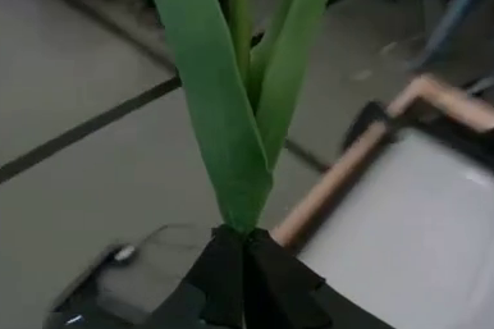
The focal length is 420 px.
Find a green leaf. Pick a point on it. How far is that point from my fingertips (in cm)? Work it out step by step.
Where the fingertips would meet: pixel (247, 250), depth ≈ 11.0 cm
Green leaf: pixel (199, 39), depth ≈ 9.6 cm
Ahead = object depth − fingertip depth = 9.6 − 11.0 = -1.4 cm
Right of the fingertips ≈ -1.2 cm
Down from the fingertips ≈ -5.1 cm
Distance = √(ahead² + right² + down²) = √((-1.4)² + (-1.2)² + (-5.1)²) = 5.4 cm
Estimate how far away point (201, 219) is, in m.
1.538
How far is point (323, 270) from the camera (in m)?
0.470
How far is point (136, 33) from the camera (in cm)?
237.4
